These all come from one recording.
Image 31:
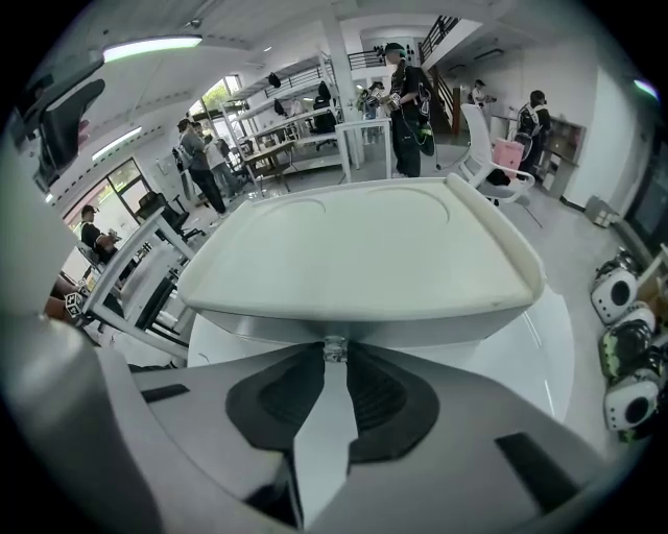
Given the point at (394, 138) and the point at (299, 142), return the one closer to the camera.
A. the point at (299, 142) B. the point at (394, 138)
B
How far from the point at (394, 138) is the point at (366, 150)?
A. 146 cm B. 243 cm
A
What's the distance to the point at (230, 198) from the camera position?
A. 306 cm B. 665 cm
A
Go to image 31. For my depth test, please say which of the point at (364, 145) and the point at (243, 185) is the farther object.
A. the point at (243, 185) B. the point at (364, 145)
A
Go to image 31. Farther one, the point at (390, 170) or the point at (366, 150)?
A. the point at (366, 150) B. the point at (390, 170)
A
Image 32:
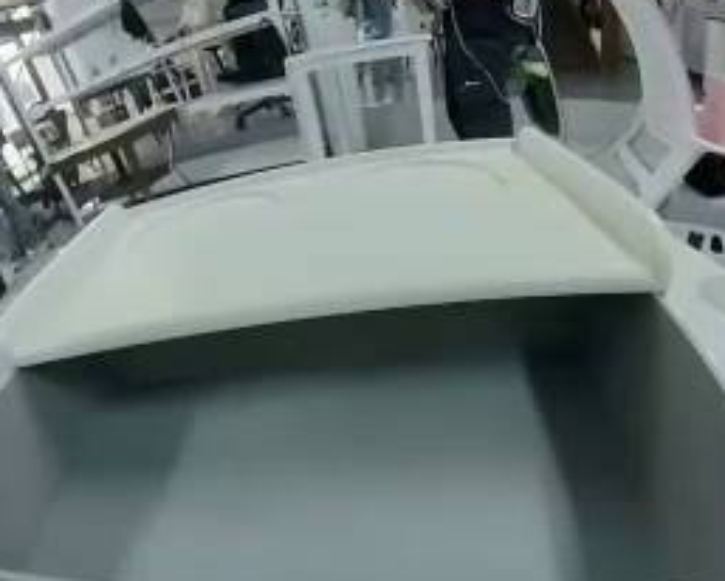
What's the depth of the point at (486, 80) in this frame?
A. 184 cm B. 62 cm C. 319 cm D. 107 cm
A
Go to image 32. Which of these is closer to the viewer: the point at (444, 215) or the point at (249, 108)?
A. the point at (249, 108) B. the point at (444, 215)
B
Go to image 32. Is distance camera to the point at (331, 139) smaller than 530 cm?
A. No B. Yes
B
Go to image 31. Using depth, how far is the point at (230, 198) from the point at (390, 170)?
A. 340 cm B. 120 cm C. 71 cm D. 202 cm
A
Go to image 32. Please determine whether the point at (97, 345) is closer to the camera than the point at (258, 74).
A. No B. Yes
B
